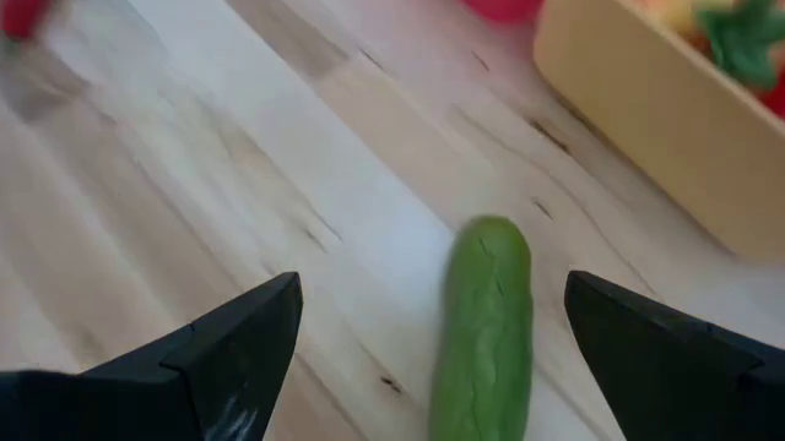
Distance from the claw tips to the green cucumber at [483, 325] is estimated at 5.7 cm.
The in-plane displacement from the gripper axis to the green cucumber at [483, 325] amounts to 2.3 cm right and 3.6 cm down.
